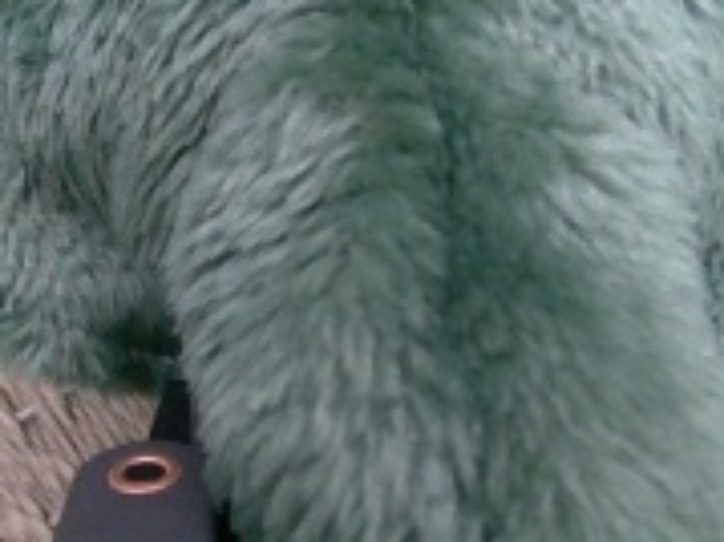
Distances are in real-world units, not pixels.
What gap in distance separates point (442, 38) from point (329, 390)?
0.098ft

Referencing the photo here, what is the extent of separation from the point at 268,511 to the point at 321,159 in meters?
0.029

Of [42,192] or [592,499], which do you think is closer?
[592,499]

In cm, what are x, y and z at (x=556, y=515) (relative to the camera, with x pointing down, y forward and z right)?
(1.7, 6.3, 1.4)

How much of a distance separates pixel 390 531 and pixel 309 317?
1.8cm

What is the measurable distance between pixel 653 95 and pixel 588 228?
14 millimetres

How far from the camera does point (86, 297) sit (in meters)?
0.090

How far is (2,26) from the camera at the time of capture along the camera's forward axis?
0.084 metres

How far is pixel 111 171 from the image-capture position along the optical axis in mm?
82

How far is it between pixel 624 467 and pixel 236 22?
4.8cm

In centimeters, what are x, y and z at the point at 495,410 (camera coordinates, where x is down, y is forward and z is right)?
(1.0, 6.6, 1.0)

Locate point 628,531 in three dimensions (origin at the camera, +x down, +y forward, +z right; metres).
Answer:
(0.019, 0.063, 0.019)

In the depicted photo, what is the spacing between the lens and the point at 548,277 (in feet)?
0.221

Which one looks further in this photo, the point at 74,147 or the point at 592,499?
the point at 74,147

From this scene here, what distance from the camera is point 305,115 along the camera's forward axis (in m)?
0.072

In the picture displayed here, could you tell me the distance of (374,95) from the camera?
72 millimetres

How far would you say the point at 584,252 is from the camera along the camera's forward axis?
67 mm

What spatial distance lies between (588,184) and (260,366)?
0.030 metres

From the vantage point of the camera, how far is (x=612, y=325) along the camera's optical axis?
0.218 ft

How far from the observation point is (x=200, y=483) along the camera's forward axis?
77 millimetres
